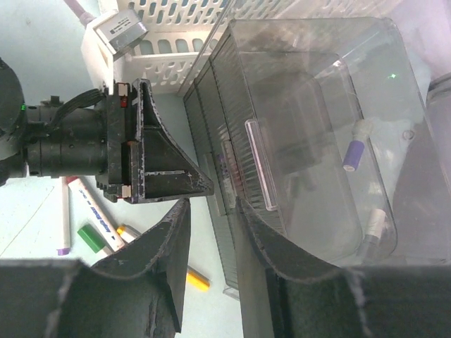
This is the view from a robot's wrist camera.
How far are the gripper fingertips from the yellow-capped marker at (196, 279)? Answer in centimetres. Reply in plain English.
Answer: The yellow-capped marker at (196, 279) lies roughly 22.4 cm from the fingertips.
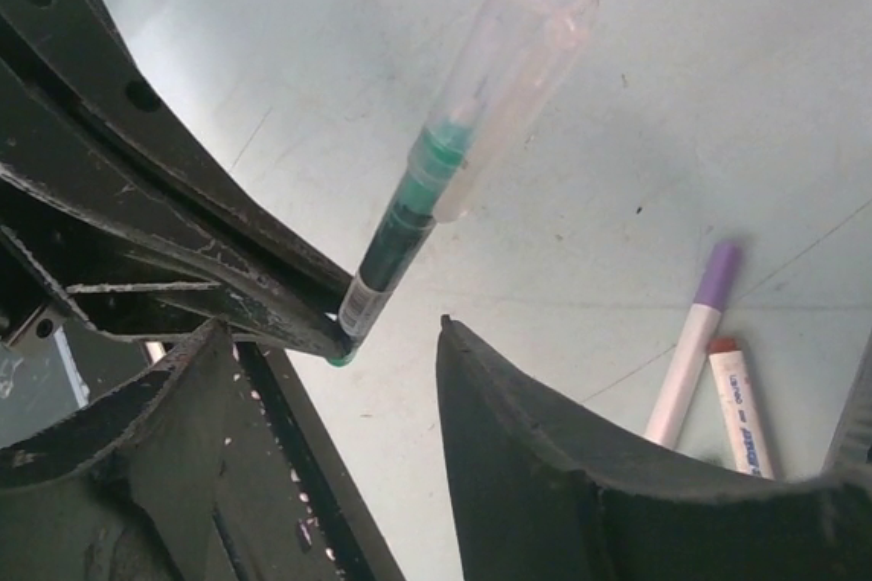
How far are the gripper fingertips from the purple-capped marker at (723, 263)? Answer in centimetres. Reply in plain English.
Answer: The purple-capped marker at (723, 263) lies roughly 23.4 cm from the fingertips.
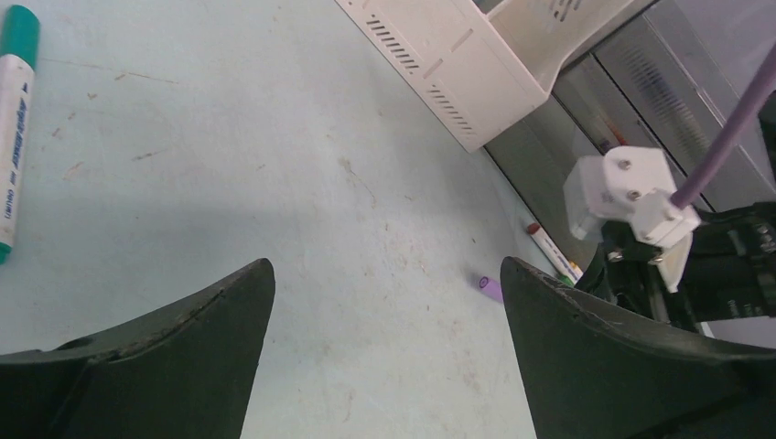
How far are the gripper fingertips from the teal-capped marker at (20, 36)? Answer in centimetres. Reply in plain English.
Answer: The teal-capped marker at (20, 36) lies roughly 19.6 cm from the fingertips.
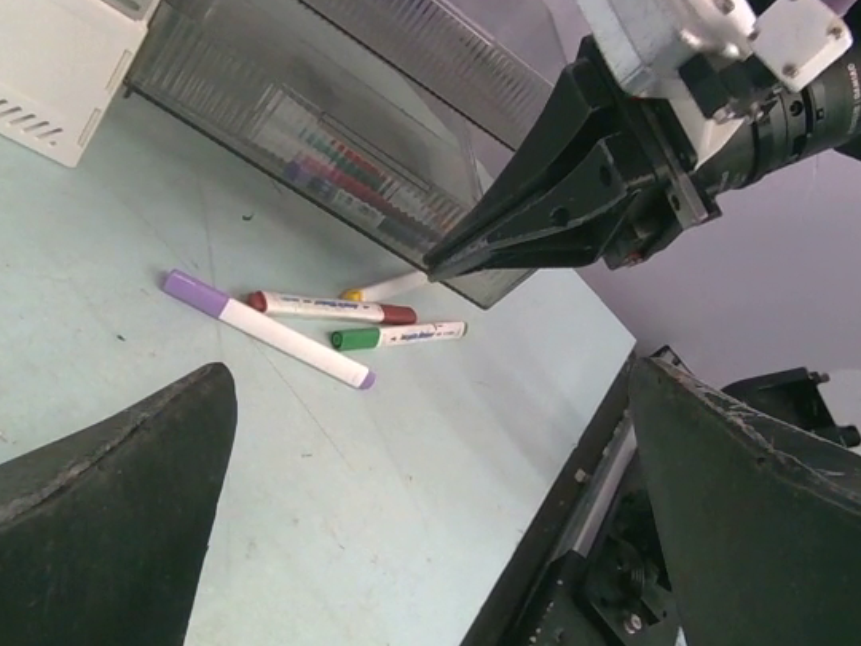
How far are the gripper fingertips from the teal-capped marker at (365, 338)? Answer in centimetres. Reply in plain English.
Answer: The teal-capped marker at (365, 338) lies roughly 25.8 cm from the fingertips.
